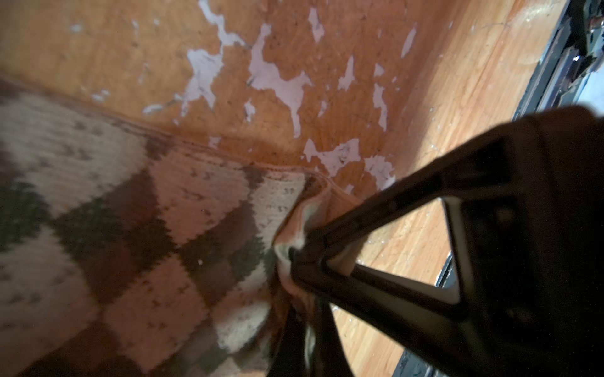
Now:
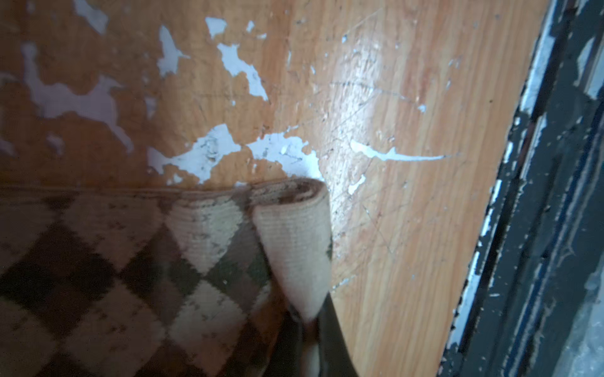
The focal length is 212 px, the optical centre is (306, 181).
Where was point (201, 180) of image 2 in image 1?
[330, 175]
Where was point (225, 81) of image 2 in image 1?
[369, 109]
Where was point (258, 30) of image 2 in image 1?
[397, 83]
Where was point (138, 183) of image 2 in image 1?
[290, 164]
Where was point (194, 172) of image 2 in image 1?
[328, 168]
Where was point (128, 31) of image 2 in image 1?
[332, 48]
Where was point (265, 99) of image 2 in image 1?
[384, 130]
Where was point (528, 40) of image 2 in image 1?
hidden
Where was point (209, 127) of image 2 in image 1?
[349, 138]
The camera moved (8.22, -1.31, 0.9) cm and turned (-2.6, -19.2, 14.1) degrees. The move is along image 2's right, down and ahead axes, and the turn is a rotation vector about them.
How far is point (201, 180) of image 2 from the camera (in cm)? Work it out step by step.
In image 1: (330, 175)
Lens distortion: small
Without the rotation = (330, 175) rotated by (2.6, 19.2, -14.1) degrees = (403, 149)
Disparity in x = 403 - 201 = 202 px
Pixels from centre = 403 - 306 = 97 px
Depth = (focal length · move right - pixels from centre · move ahead) / disparity = (212 · 8.22 - 97 · 0.9) / 202 = (1742.64 - 87.3) / 202 = 1655.34 / 202 = 8.2 cm
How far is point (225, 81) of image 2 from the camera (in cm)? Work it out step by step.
In image 1: (369, 109)
Lens distortion: small
Without the rotation = (369, 109) rotated by (2.6, 19.2, -14.1) degrees = (434, 60)
Disparity in x = 434 - 225 = 209 px
Pixels from centre = 434 - 306 = 128 px
Depth = (focal length · move right - pixels from centre · move ahead) / disparity = (212 · 8.22 - 128 · 0.9) / 209 = (1742.64 - 115.2) / 209 = 1627.44 / 209 = 7.8 cm
